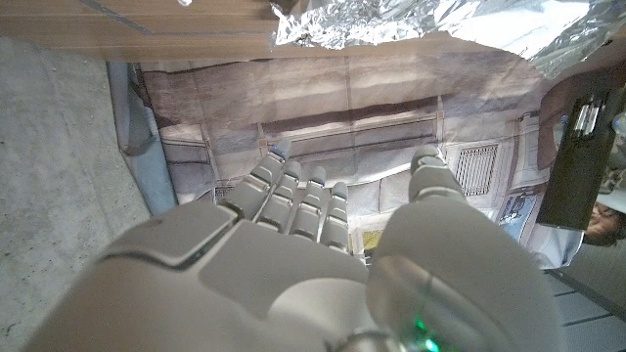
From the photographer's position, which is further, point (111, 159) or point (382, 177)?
point (382, 177)

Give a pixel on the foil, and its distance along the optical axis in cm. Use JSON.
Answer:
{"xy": [440, 24], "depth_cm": 34.5}

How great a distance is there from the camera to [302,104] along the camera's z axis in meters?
0.697

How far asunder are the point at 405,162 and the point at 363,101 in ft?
0.818

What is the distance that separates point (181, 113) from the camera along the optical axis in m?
0.676

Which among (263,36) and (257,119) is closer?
(263,36)

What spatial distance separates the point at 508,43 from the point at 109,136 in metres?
0.887

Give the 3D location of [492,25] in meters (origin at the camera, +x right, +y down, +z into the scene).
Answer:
(0.279, -0.232, 0.346)

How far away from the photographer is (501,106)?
0.771 m

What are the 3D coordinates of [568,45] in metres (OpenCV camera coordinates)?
(0.389, -0.197, 0.336)

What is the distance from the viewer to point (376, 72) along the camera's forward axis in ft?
2.299

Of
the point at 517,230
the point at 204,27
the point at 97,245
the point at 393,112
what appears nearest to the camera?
the point at 204,27

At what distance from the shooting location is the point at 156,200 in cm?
68.1

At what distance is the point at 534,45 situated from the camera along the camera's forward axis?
0.351m

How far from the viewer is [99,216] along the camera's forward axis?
1.698 ft

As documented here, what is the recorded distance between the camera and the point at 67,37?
377 millimetres

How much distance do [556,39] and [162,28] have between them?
2.055 ft

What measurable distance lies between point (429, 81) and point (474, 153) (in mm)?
300
